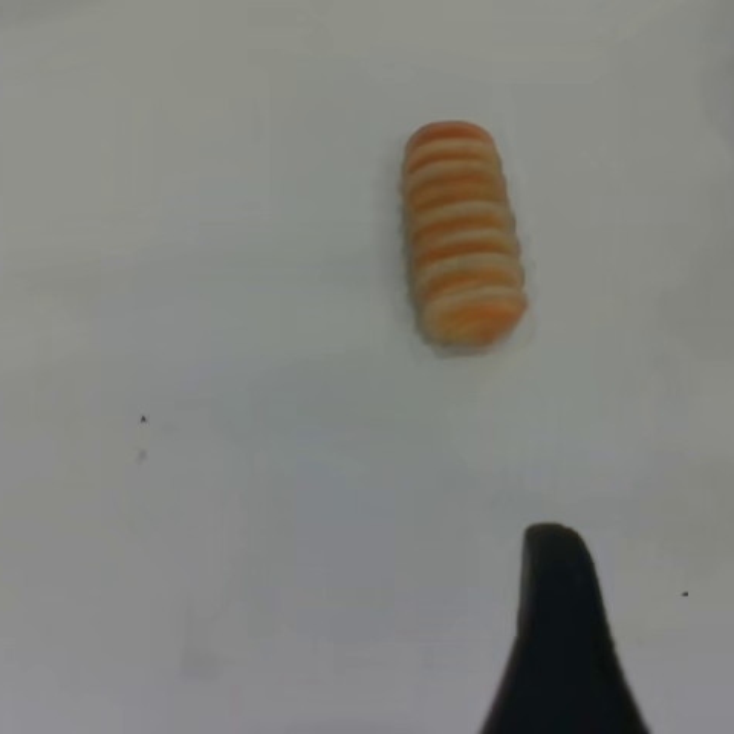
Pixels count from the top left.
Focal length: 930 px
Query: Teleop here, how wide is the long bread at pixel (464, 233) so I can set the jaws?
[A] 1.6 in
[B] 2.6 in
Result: [B] 2.6 in
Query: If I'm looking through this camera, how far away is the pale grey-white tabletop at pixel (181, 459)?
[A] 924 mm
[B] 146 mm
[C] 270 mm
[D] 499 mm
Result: [D] 499 mm
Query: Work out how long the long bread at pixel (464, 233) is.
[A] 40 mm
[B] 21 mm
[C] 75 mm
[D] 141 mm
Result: [D] 141 mm
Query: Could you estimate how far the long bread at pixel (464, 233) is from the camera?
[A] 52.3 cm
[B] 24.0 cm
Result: [A] 52.3 cm
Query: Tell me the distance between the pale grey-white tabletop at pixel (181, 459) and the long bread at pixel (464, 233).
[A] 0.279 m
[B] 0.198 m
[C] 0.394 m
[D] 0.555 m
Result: [B] 0.198 m
